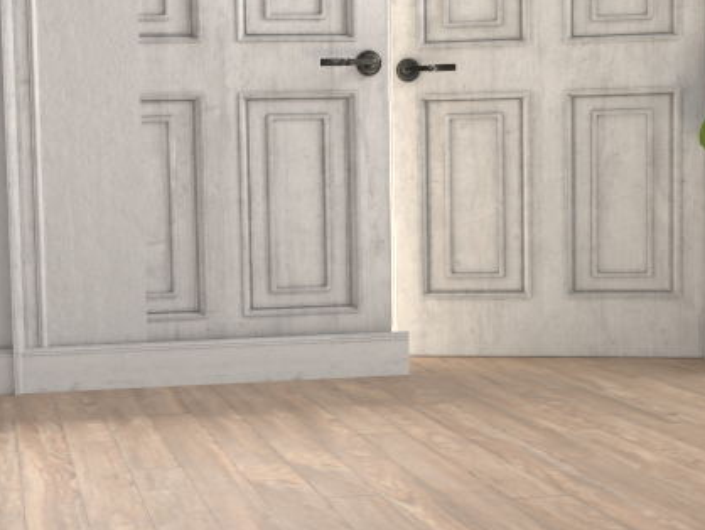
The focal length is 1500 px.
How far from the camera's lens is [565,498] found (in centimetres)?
301

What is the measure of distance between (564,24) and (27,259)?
194cm

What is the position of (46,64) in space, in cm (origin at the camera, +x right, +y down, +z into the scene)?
(-92, -60, 447)

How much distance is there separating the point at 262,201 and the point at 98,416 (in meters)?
0.97

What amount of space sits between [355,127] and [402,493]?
1886mm

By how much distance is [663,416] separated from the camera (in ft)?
13.0

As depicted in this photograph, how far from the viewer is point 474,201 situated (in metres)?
5.16

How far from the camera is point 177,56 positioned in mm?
4584

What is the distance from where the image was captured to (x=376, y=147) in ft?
15.6

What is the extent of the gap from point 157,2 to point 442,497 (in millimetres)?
2147

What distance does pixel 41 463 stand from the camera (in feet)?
11.2

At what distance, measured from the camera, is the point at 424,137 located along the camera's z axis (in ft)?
17.0

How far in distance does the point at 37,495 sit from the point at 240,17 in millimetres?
1998

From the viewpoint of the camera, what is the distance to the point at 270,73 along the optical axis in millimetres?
4654

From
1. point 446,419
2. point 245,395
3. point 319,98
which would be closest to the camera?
point 446,419

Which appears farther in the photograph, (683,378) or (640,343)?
(640,343)

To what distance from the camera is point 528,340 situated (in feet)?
16.9

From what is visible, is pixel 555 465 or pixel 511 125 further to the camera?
pixel 511 125

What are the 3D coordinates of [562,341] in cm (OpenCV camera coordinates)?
(71, 26, 513)

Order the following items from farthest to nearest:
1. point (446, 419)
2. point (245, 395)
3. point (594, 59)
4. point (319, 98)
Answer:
point (594, 59) > point (319, 98) > point (245, 395) > point (446, 419)

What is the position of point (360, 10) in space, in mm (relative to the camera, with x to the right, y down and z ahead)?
(22, -795, 4710)

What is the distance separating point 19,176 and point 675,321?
221 centimetres

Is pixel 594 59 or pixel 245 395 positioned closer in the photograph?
pixel 245 395
